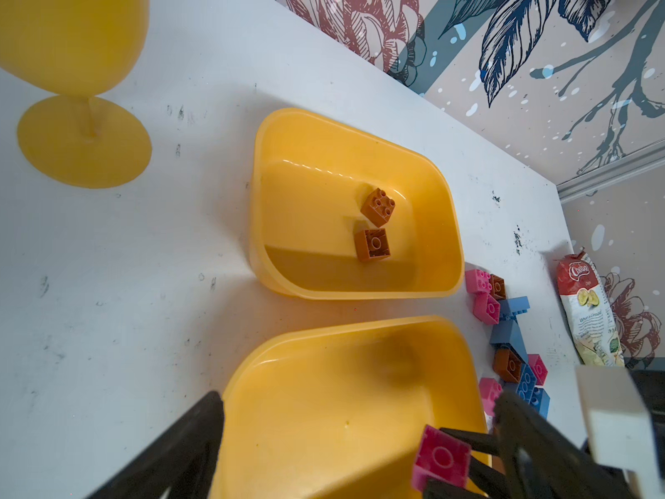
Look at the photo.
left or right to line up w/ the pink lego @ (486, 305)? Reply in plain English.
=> In this image, the pink lego @ (486, 305) sits on the gripper's right.
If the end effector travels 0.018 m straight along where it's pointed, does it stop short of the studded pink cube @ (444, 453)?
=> Yes.
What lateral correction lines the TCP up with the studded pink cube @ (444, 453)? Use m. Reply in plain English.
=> Centering the tool tip on the studded pink cube @ (444, 453) calls for a sideways translation of 0.057 m right.
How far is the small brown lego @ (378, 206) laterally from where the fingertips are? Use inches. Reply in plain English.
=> Compared with the fingertips, the small brown lego @ (378, 206) sits off to the side by 1.0 in right.
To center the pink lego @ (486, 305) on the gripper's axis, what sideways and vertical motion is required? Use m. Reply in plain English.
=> The sideways and vertical offset from the gripper's axis to the pink lego @ (486, 305) is 0.187 m right and 0.172 m down.
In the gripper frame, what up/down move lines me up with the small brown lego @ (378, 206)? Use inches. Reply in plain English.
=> The gripper's vertical error to the small brown lego @ (378, 206), expressed in its own frame, is 1.0 in down.
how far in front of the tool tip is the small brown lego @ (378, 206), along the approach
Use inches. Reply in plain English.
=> The forward offset of the small brown lego @ (378, 206) from the gripper's fingertips along the tool axis is 10.0 in.
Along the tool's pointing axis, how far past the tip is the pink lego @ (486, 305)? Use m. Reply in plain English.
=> The along-axis distance from the fingertips to the pink lego @ (486, 305) works out to 0.264 m.
